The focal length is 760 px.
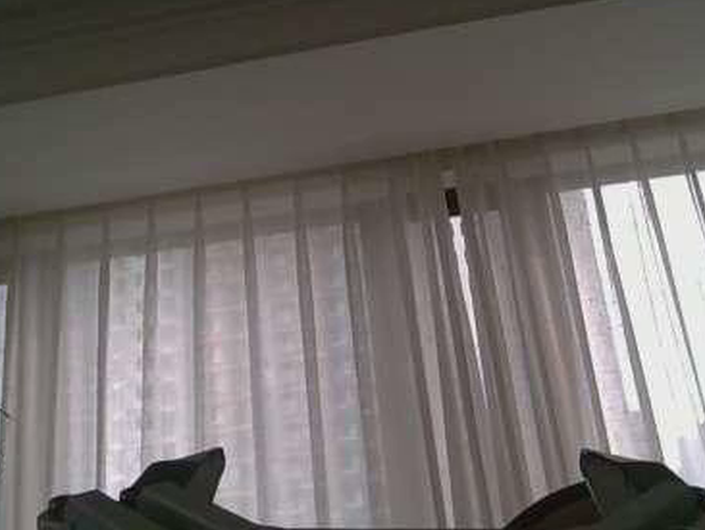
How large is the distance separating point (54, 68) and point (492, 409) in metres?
1.692

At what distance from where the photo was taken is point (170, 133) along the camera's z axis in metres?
2.399

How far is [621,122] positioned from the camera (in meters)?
2.786

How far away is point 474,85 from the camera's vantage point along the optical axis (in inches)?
89.90

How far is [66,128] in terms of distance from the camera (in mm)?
2300

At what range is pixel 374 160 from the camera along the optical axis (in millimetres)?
2847

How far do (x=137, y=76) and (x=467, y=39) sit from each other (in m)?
0.909

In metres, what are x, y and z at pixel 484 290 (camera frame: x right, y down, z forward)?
(0.464, 0.089, 2.637)

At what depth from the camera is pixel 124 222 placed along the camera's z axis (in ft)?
9.632

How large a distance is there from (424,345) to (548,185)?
2.459ft

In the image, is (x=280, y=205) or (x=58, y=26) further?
(x=280, y=205)

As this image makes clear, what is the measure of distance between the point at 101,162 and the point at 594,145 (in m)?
1.746

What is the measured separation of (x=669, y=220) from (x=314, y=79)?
53.04 inches

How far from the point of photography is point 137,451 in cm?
259.3

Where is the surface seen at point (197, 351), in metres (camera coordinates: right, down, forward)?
(-0.552, 0.312, 2.697)

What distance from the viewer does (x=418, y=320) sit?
2615 millimetres

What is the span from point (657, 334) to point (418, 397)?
2.714ft

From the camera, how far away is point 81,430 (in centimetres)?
267.9

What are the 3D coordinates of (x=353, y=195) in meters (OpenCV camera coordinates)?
(0.005, -0.256, 2.818)
